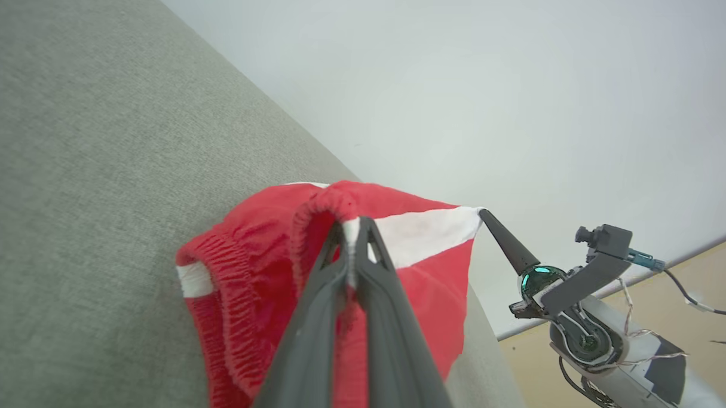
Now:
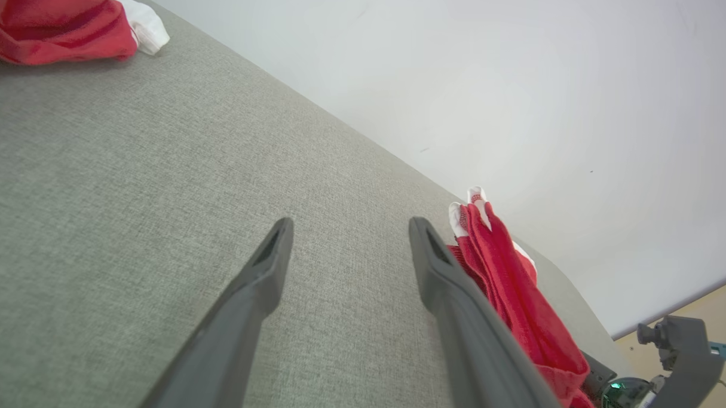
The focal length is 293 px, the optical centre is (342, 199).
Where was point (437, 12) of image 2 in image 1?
[390, 8]
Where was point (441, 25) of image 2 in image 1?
[392, 24]
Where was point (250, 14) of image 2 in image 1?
out of view
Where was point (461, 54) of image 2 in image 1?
[405, 58]
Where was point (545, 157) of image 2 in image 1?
[460, 174]
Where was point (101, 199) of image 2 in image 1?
out of view
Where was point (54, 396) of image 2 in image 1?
out of view
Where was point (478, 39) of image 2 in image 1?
[424, 47]
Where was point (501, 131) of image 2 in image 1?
[427, 143]
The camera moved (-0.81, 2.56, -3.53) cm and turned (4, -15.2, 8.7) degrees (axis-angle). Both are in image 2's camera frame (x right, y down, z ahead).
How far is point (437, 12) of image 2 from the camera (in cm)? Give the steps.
In image 1: (390, 8)
Lens distortion: small
With the camera's turn undone = (390, 8) rotated by (-4, 15.2, -8.7) degrees = (441, 13)
Parallax in x = 441 - 437 = 4 px, too small to triangulate
Depth by eye ≈ 47.8 cm
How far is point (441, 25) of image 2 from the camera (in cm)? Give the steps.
In image 1: (392, 24)
Lens distortion: small
With the camera's turn undone = (392, 24) rotated by (-4, 15.2, -8.7) degrees = (446, 28)
Parallax in x = 446 - 441 = 5 px, too small to triangulate
Depth by eye ≈ 48.9 cm
